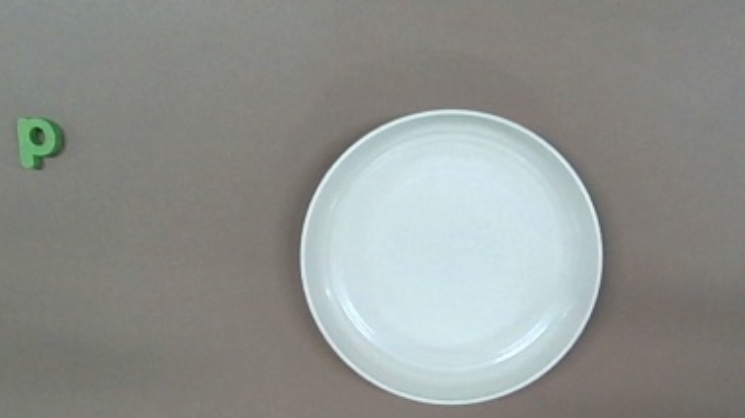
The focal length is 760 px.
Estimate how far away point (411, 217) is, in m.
0.51
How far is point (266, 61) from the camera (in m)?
0.48
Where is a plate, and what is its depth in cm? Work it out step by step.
Location: (452, 235)
Edges: (302, 256), (601, 256)
Apparent size = 601 - 302 = 299 px
Actual size: about 19.8 cm
Distance = focal length * actual size / apparent size = 760 * 19.8 / 299 = 50.3 cm
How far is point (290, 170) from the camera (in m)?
0.50
